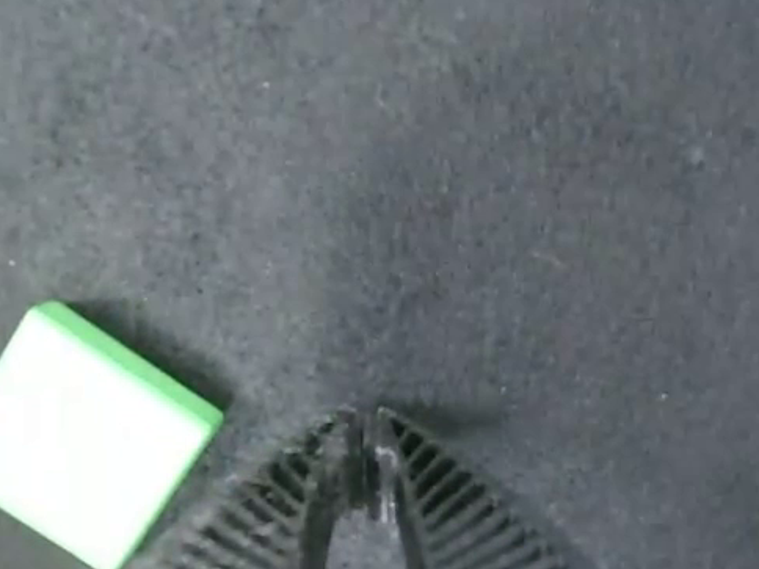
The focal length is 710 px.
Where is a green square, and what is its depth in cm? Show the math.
Position in the image: (80, 438)
Endpoints: (20, 520), (134, 353)
Apparent span = sqrt((134 - 20)^2 + (520 - 353)^2) = 202 px
Real span ≈ 3.6 cm
Depth = focal length * real span / apparent span = 710 * 3.6 / 202 = 12.7 cm
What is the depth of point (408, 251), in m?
0.12
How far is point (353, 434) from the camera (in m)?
0.12
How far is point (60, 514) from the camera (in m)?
0.12
